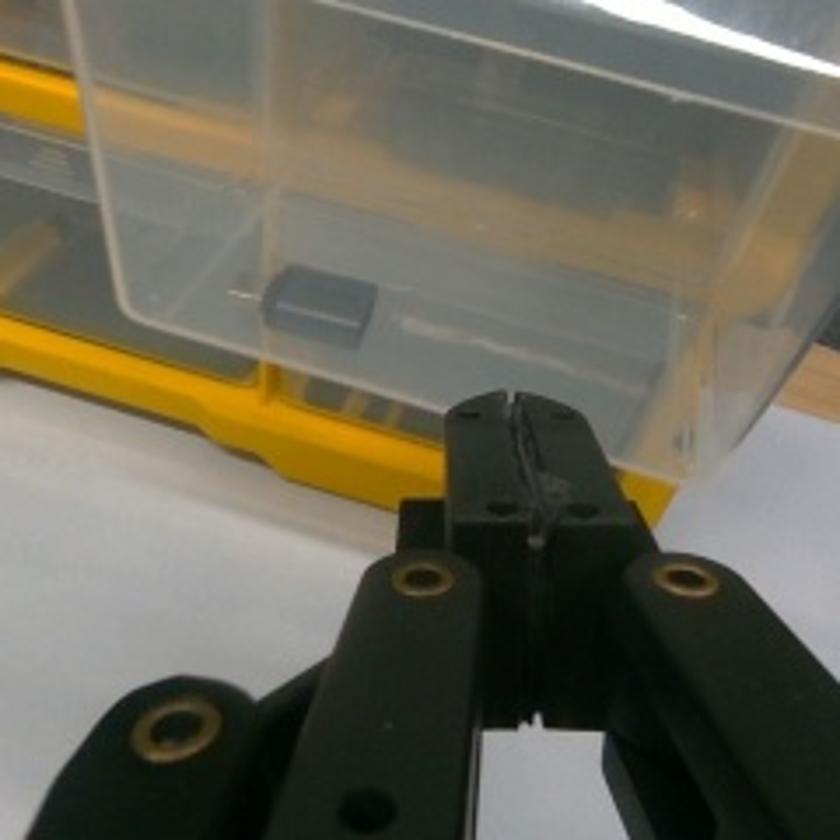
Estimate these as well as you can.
the small dark block distance from lens	14.2 centimeters
the small dark block grip opening	1.9 centimeters
